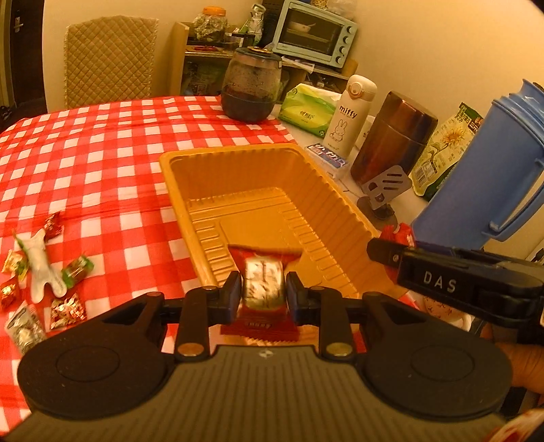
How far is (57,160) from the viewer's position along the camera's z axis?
321 millimetres

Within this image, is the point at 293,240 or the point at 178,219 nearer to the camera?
the point at 178,219

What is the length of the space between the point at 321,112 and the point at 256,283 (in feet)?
1.754

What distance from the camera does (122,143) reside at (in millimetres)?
391

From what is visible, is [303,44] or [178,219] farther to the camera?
[303,44]

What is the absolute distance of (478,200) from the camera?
260mm

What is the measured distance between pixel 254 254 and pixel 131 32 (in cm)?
114.6

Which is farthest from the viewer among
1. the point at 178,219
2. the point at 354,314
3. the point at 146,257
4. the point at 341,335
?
the point at 146,257

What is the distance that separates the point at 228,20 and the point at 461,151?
1.240m

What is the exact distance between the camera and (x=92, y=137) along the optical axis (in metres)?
0.377

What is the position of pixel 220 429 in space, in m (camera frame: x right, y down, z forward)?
(-0.009, 0.041, 0.035)

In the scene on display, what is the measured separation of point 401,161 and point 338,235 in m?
0.217

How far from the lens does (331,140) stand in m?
0.517

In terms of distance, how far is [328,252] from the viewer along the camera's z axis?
0.333m

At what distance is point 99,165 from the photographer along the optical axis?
0.341 meters

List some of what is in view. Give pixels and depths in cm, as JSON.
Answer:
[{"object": "red-and-gold snack", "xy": [264, 282], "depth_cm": 13.8}]

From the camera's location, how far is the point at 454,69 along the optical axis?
0.663 metres

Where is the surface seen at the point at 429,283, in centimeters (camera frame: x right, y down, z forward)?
(9.1, 3.8, 11.6)
